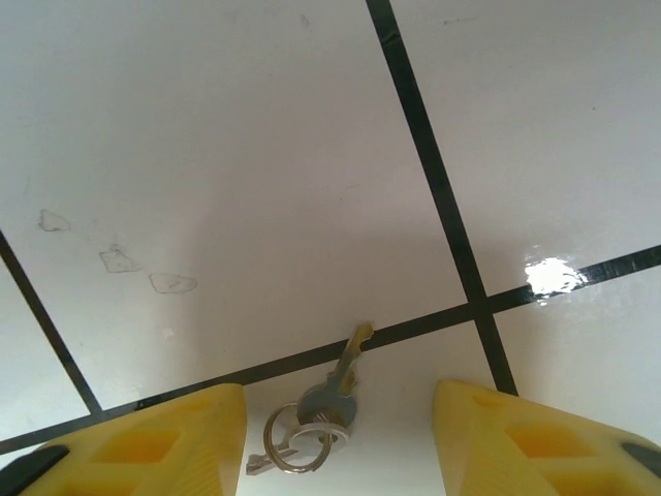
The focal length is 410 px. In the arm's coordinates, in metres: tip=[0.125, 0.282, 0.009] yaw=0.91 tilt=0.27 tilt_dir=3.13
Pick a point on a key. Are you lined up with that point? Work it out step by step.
Key: pixel (339, 388)
Where the gripper would land: (339, 401)
Gap right in the picture ~ 0.000 m
Gap up in the picture ~ 0.004 m
Picture right, in the arm's axes = (cos(yaw), sin(yaw)) = (cos(0.91), sin(0.91)) = (0.614, 0.790)
Picture up, in the arm's axes = (-sin(yaw), cos(yaw)) = (-0.790, 0.614)
Move = gap right * picture right + gap up * picture up = 0.000 * (0.614, 0.790) + 0.004 * (-0.790, 0.614) = (-0.003, 0.002) m
New position = tip + move = (0.125, 0.282) + (-0.003, 0.002) = (0.122, 0.284) m
Distance to move = sqrt((-0.003)**2 + 0.002**2) = 0.004 m
Lined up (within 0.02 m)? 0.004 < 0.02, so yes
